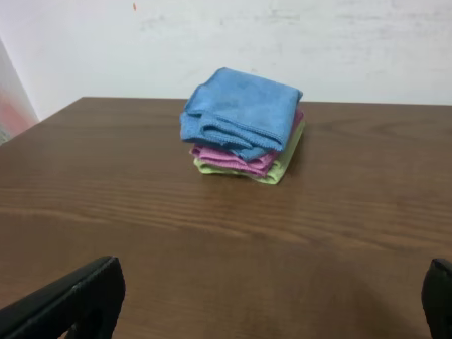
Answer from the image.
[request] Which sideways move, left or right, lines the gripper up with the blue cloth near [238, 117]?
[reply] Left.
[request] Horizontally, is the purple cloth near [212, 156] to the left or right of the gripper in the frame?
[reply] Left.
[request] Could the fingertips reach the green cloth near [273, 177] only by traveling more than 60 cm in a straight line? Reply YES or NO.
[reply] NO.
